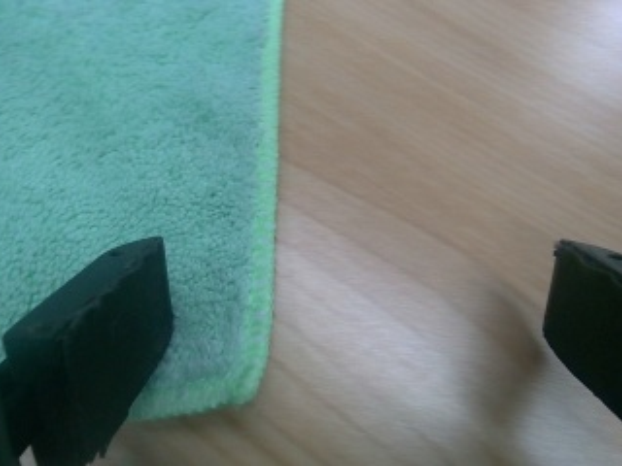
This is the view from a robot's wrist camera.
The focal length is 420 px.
Q: In this image, which is closer: point (43,187) or point (218,32)?
A: point (43,187)
Q: So how far away from us is point (510,441) in this picture (inches)? Just the number.
A: 3.7
Q: How far does the camera sit from point (263,336) (inches)? Just the number.
A: 3.9
Q: What's the distance to point (253,103) from the camera position (inches)? Just the number.
A: 5.0
Q: What is the depth value of point (177,78) (inches)? Just the number.
A: 5.2
